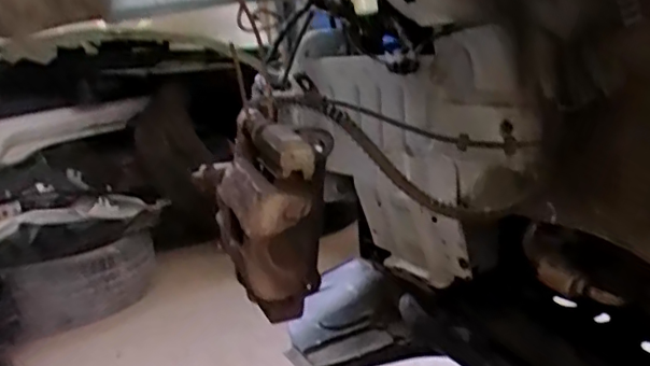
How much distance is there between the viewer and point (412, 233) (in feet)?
2.63

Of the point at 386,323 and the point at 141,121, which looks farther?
the point at 141,121

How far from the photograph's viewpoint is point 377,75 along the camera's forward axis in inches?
30.79

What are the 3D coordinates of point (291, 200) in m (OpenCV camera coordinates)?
(-0.027, 0.014, 0.507)

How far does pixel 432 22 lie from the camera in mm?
645

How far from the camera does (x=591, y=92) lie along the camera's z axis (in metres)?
0.49

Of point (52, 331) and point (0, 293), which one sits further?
point (52, 331)

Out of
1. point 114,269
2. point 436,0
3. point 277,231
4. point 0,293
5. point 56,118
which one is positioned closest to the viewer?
point 277,231

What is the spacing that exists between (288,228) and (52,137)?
6.409ft

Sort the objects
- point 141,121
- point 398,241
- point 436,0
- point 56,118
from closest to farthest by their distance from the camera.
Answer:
1. point 436,0
2. point 398,241
3. point 56,118
4. point 141,121

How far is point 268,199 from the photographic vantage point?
0.49 meters

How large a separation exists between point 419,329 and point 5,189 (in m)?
1.51

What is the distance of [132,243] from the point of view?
6.722ft

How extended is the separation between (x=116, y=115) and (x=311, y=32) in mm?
1653

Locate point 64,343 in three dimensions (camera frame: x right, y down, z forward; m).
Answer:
(-0.661, 0.407, 1.586)

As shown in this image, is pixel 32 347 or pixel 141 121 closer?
pixel 32 347

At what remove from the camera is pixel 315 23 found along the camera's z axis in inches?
34.34

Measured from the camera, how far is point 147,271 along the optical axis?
6.540ft

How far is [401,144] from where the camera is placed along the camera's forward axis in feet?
2.53

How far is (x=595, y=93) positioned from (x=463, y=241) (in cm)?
27.2

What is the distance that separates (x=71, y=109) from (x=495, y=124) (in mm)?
1785

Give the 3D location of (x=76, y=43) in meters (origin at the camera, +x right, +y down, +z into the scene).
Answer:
(-0.729, -0.409, 1.840)

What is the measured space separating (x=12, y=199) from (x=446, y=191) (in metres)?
1.54
